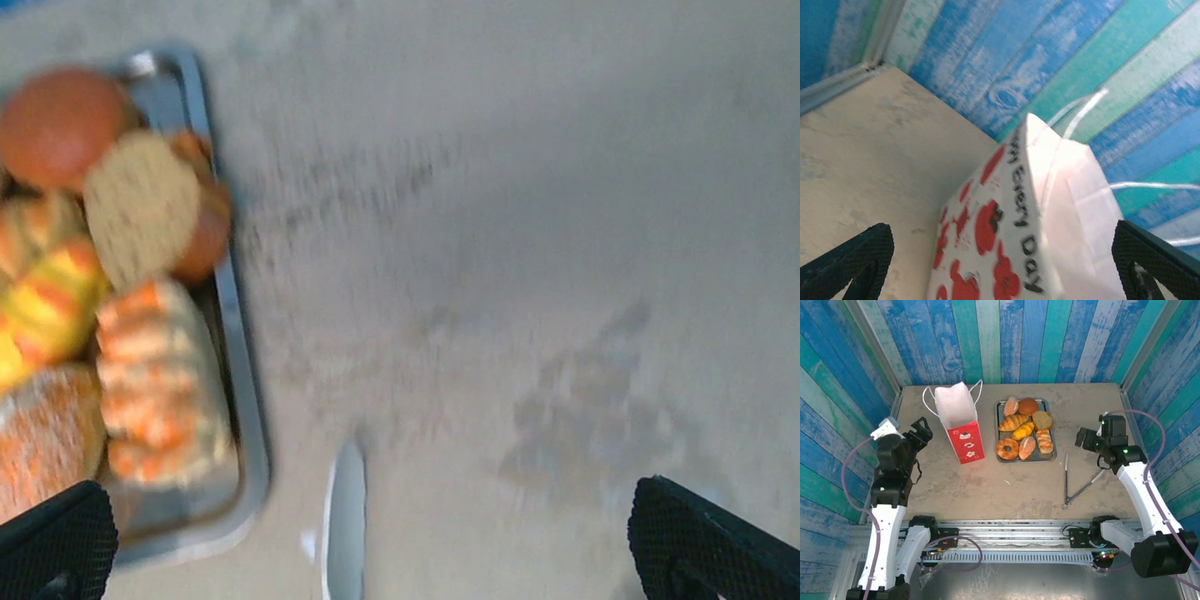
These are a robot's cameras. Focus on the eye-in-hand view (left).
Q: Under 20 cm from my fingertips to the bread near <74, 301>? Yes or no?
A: No.
